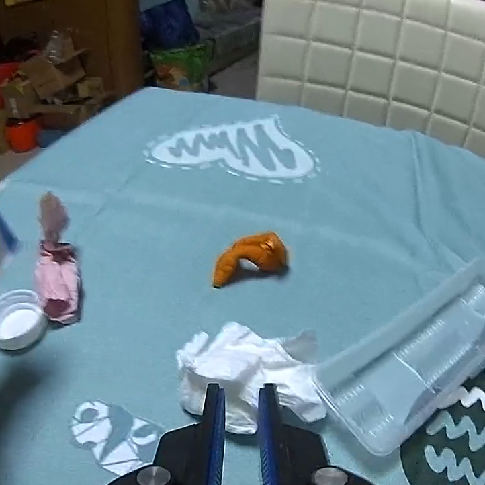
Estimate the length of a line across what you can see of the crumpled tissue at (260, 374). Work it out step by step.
Real span ≈ 6.3 cm
Opposite edges: (179, 388), (314, 365)
Span in pixels = √((314 - 179)² + (388 - 365)²) = 137 px
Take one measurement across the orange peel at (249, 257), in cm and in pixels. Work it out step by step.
Real span ≈ 4.5 cm
Opposite edges: (214, 266), (285, 248)
Span in pixels = √((285 - 214)² + (266 - 248)²) = 73 px
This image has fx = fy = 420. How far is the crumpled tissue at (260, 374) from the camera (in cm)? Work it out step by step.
Depth = focal length × real span / span in pixels = 420 × 6.3 / 137 = 19.3 cm
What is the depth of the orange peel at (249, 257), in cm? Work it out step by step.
Depth = focal length × real span / span in pixels = 420 × 4.5 / 73 = 25.9 cm
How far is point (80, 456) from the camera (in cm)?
17.7
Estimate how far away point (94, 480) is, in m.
0.170
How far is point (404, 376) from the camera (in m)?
0.214
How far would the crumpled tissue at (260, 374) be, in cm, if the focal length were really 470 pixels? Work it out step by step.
Depth = focal length × real span / span in pixels = 470 × 6.3 / 137 = 21.6 cm
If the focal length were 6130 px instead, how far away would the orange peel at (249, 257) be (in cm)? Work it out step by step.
Depth = focal length × real span / span in pixels = 6130 × 4.5 / 73 = 377.9 cm
